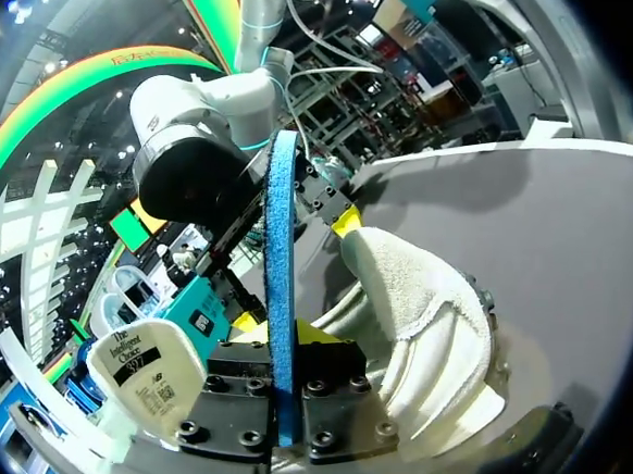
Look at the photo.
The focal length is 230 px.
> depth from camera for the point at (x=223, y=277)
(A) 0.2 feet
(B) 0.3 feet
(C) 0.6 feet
(C) 0.6 feet
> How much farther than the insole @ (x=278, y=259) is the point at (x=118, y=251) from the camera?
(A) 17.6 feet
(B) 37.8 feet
(A) 17.6 feet
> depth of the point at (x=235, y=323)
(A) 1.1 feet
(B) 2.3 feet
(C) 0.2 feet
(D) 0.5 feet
(D) 0.5 feet
